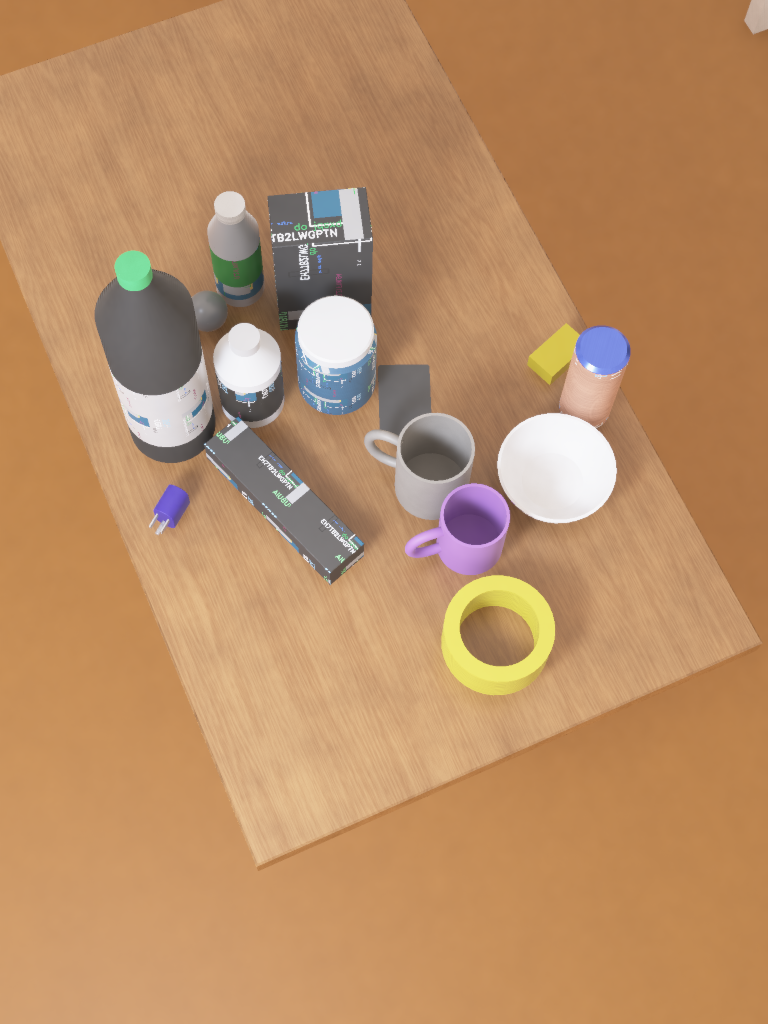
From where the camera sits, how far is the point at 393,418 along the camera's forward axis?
62.31 inches

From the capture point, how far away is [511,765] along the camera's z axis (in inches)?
84.21

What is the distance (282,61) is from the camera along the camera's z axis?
68.85 inches

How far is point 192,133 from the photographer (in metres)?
1.71

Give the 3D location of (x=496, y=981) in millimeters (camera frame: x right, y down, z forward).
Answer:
(149, 621, 2031)

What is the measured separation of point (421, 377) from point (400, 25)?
45.4 cm

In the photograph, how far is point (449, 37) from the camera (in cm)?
260.3

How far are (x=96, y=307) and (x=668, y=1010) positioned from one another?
1240 millimetres

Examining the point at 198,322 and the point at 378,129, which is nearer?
the point at 198,322

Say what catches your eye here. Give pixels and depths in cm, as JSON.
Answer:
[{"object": "ball", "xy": [209, 310], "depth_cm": 158.1}]

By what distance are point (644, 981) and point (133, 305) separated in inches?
47.78

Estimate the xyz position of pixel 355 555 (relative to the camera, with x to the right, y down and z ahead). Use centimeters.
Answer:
(-2.8, 4.3, 150.2)

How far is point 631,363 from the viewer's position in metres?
2.38

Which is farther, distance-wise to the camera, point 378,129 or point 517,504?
point 378,129

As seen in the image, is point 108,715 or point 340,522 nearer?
point 340,522

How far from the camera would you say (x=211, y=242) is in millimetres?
1531

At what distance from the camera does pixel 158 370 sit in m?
1.37

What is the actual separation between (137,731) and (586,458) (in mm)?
883
